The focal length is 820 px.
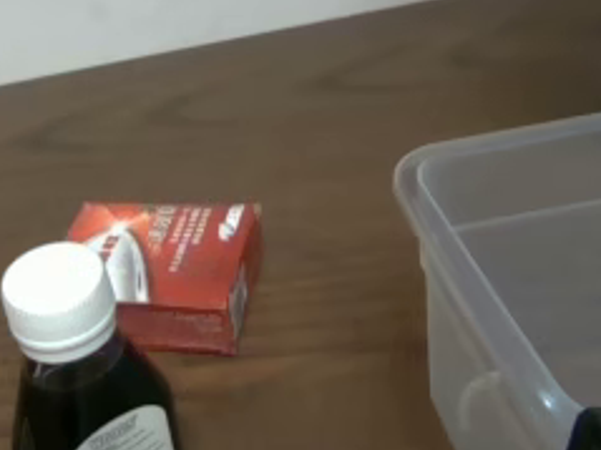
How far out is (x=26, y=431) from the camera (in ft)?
0.76

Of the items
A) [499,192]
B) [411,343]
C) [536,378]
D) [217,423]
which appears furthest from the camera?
[411,343]

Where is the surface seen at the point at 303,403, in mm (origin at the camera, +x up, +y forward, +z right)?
(-68, 323, -1)

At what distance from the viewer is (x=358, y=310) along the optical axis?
0.36 m

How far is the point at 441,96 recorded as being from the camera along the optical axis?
513 mm

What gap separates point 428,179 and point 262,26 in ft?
1.21

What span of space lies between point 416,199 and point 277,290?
13.1 cm

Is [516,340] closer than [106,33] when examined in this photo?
Yes

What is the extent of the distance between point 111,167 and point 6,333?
5.60 inches

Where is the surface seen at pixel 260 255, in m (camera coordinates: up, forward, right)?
(-0.014, 0.398, -0.021)

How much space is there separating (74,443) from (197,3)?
0.42 m

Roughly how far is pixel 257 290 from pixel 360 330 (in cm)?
5.2

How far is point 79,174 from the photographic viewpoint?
18.41 inches

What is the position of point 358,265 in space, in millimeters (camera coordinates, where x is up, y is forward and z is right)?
(-18, 388, 24)

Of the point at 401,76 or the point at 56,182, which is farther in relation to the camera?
the point at 401,76

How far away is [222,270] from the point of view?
34.1 cm

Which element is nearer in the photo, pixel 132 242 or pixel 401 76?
pixel 132 242

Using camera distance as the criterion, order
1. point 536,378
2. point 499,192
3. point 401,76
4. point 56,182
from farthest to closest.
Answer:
point 401,76 → point 56,182 → point 499,192 → point 536,378

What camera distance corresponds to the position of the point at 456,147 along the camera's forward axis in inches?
10.99

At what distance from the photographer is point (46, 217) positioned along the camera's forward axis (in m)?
0.44

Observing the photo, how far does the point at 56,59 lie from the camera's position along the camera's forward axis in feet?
1.88

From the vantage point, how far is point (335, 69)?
1.818ft

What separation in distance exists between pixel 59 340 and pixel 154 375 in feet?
0.14
